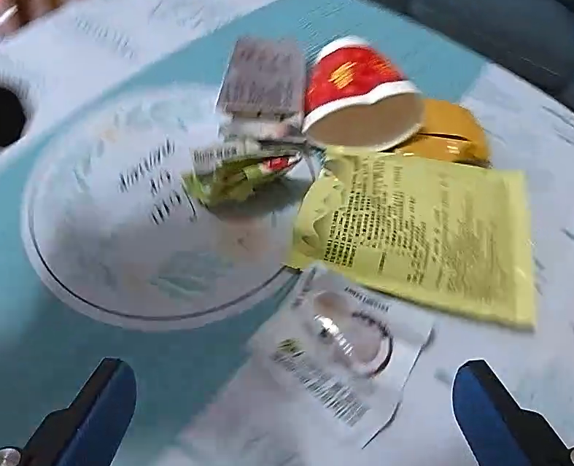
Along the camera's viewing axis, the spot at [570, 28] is 51.4 inches out.
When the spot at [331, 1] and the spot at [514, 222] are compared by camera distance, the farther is the spot at [331, 1].
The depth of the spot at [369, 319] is 10.5 inches.
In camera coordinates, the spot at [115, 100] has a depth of 14.2 inches.
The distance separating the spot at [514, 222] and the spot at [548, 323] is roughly 3.1 inches.
